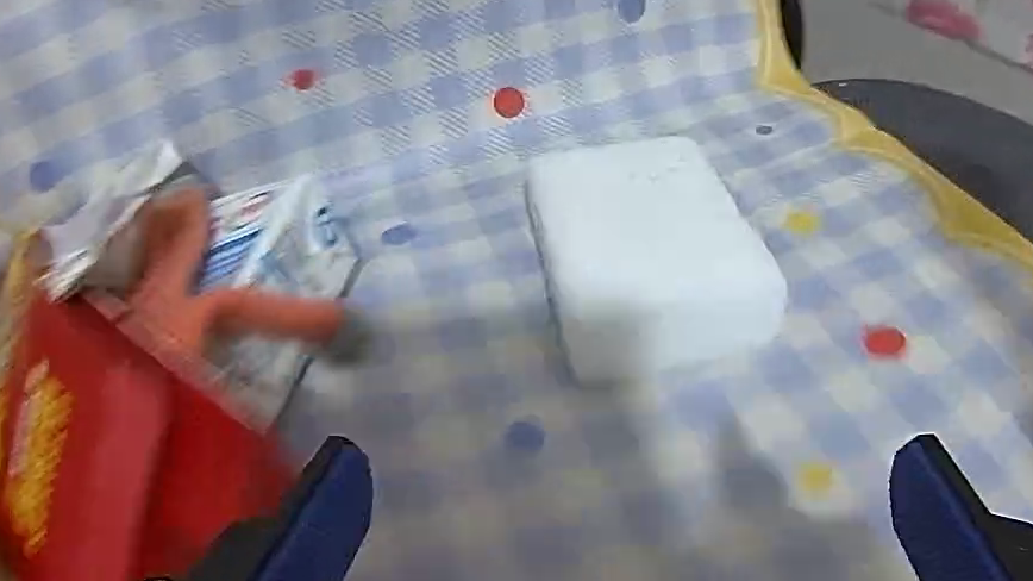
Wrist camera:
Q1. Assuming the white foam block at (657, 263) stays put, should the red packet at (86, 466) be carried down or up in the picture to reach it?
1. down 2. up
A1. 2. up

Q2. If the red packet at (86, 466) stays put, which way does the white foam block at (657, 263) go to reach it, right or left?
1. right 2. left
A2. 2. left

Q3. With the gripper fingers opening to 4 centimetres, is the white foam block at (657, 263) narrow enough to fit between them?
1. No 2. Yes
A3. 1. No

